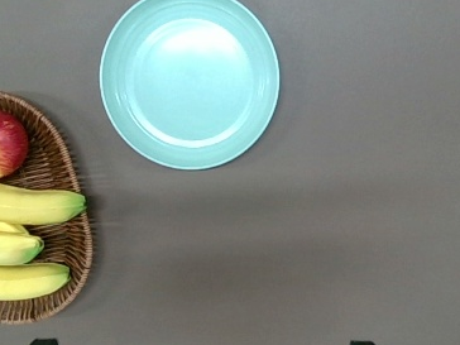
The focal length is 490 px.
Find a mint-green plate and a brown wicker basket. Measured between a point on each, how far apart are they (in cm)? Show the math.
Mint-green plate: pixel (190, 77), depth ≈ 55.0 cm
Brown wicker basket: pixel (67, 238), depth ≈ 57.9 cm
Gap in the image plane ≈ 23.7 cm
Depth gap = 57.9 - 55.0 = 2.9 cm
Total distance = √(gap in the image plane² + depth gap²) = √(23.7² + 2.9²) = 23.9 cm
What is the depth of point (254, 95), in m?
0.547
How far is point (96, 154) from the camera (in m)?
0.575
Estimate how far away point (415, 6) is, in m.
0.539
